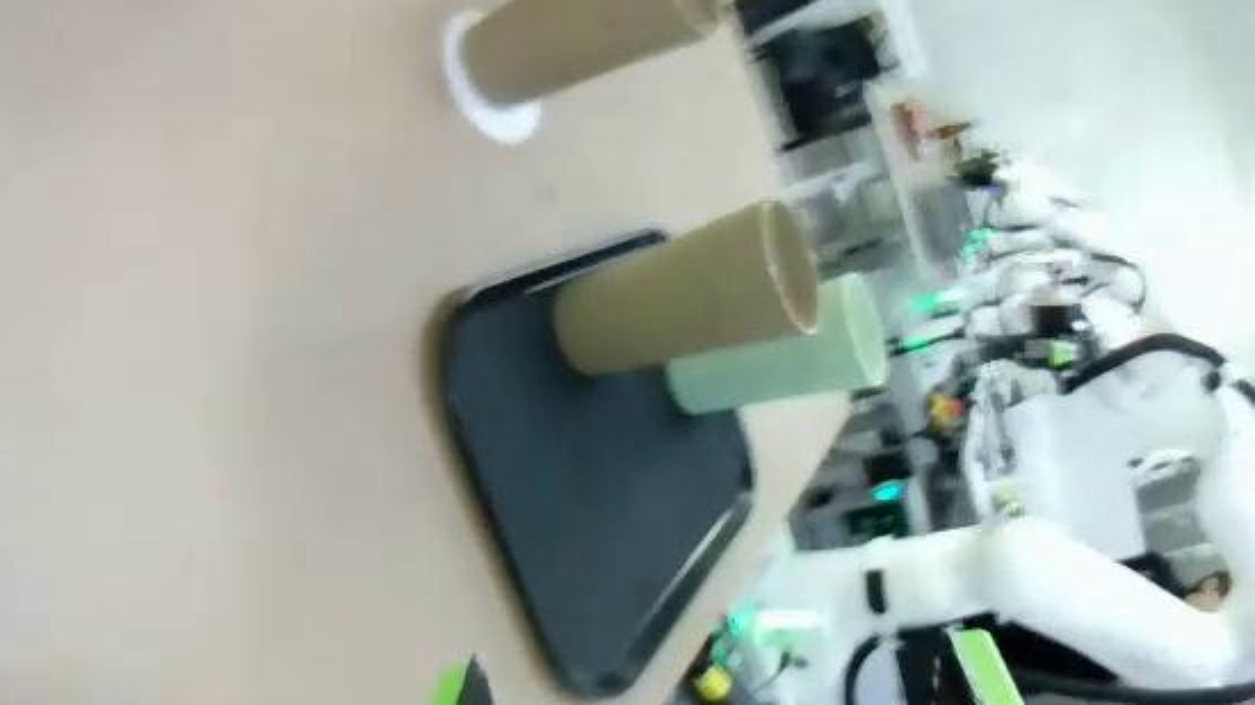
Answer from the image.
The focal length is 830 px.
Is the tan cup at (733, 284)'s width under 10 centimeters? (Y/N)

Y

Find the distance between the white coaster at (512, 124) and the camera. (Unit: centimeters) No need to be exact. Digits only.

54

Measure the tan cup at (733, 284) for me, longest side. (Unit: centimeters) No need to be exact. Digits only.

17

